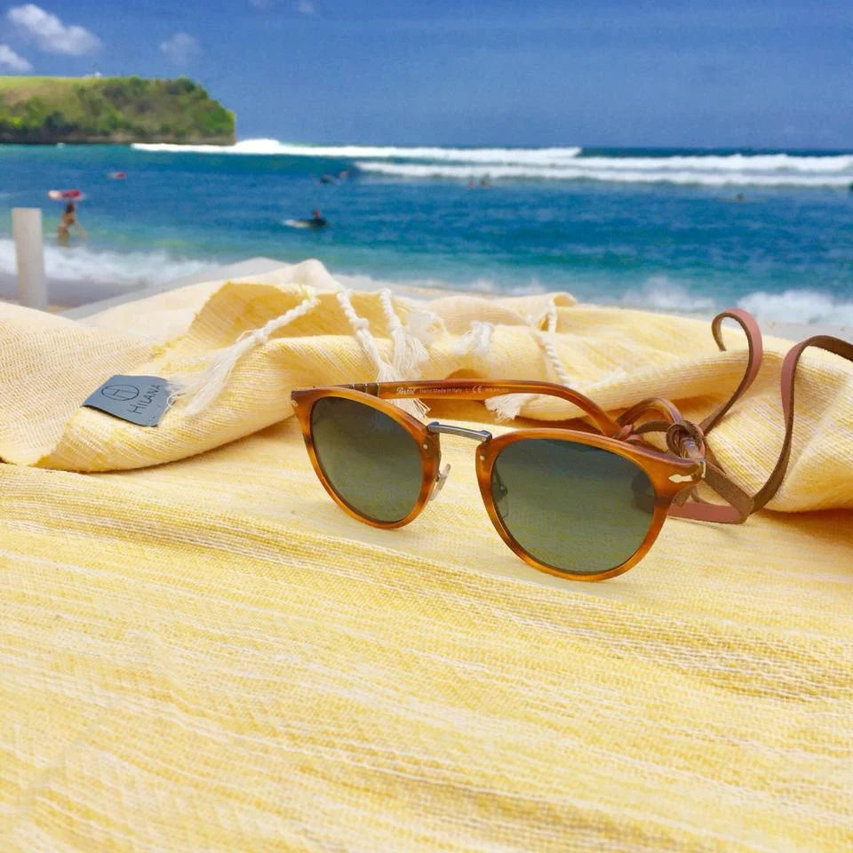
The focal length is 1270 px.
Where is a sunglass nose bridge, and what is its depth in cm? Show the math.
Location: (459, 431)
Opposite edges: (426, 426), (490, 437)
Size in pixels = sqrt((490 - 426)**2 + (437 - 426)**2) = 65 px
Real size ~ 2.1 cm
Depth = focal length * real size / size in pixels = 1270 * 2.1 / 65 = 41.0 cm
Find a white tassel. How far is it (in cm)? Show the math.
Location: (229, 357)
Opposite edges: (172, 402), (313, 293)
Size in pixels = sqrt((313 - 172)**2 + (402 - 293)**2) = 178 px
Real size ~ 6.8 cm
Depth = focal length * real size / size in pixels = 1270 * 6.8 / 178 = 48.5 cm
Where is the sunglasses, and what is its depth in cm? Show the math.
Location: (515, 472)
Opposite edges: (306, 436), (736, 511)
Size in pixels = sqrt((736 - 306)**2 + (511 - 436)**2) = 436 px
Real size ~ 14.2 cm
Depth = focal length * real size / size in pixels = 1270 * 14.2 / 436 = 41.4 cm
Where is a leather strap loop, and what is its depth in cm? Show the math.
Location: (750, 359)
Opposite edges: (706, 434), (746, 311)
Size in pixels = sqrt((746 - 706)**2 + (434 - 311)**2) = 129 px
Real size ~ 4.8 cm
Depth = focal length * real size / size in pixels = 1270 * 4.8 / 129 = 47.3 cm
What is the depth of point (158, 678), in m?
0.348
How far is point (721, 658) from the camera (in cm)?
35.5
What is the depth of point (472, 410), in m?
0.548
